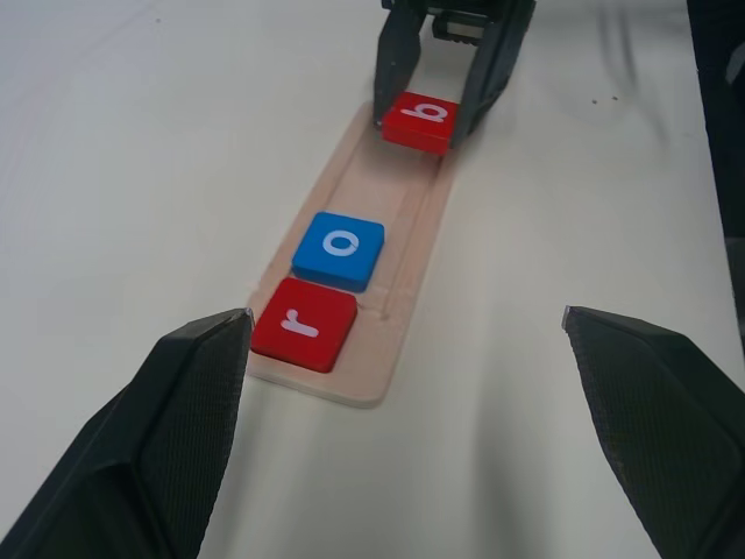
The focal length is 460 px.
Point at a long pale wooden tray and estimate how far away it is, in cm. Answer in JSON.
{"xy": [378, 181], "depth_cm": 22.5}
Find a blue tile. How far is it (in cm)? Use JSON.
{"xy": [340, 247], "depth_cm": 19.0}
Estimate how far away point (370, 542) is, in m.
0.136
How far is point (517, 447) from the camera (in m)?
0.151
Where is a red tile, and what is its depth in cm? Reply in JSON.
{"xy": [306, 320], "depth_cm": 17.2}
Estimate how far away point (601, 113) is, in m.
0.253
